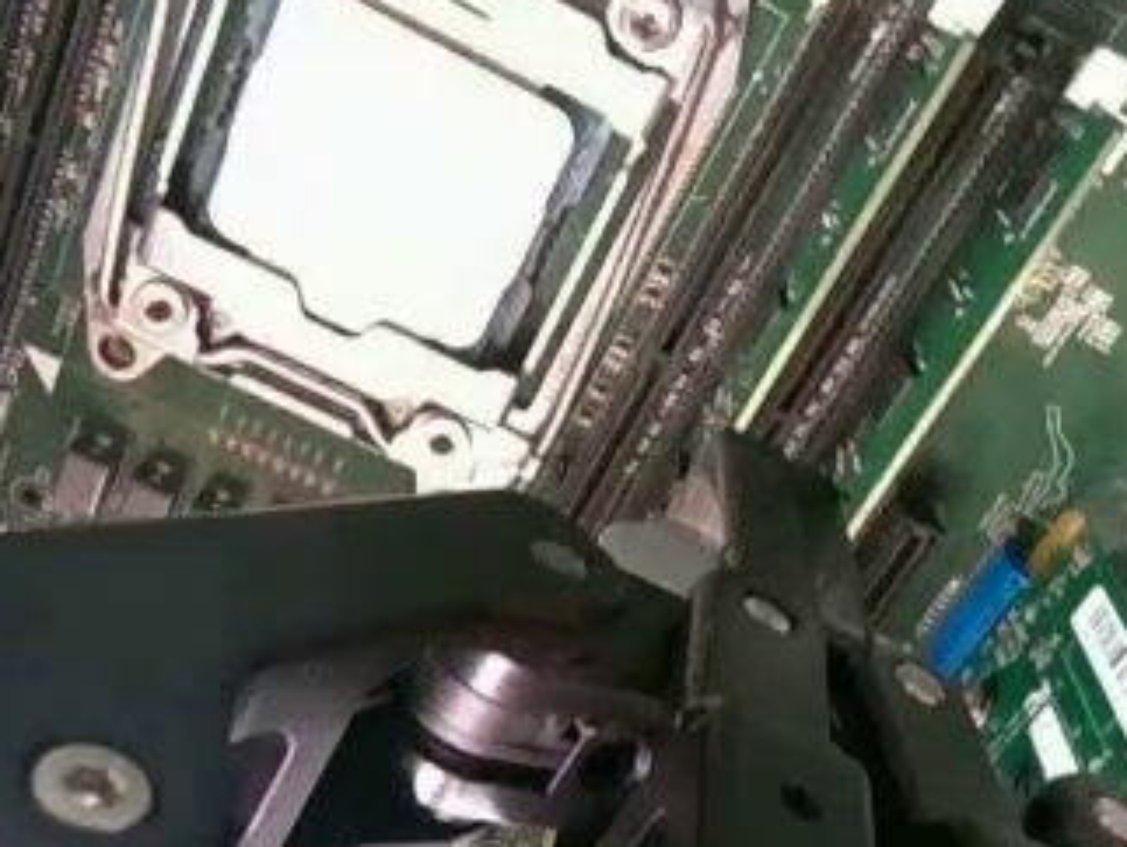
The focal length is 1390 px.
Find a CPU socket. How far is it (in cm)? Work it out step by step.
Pixel: (425, 110)
Edge pixels: (144, 56), (662, 229)
Size in pixels = √((662 − 144)² + (229 − 56)²) = 546 px
Physical size ≈ 7.6 cm
Depth = focal length × physical size ÷ size in pixels = 1390 × 7.6 ÷ 546 = 19.3 cm
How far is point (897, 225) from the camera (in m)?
0.201
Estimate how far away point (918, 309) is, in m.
0.207
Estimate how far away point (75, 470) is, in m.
0.221
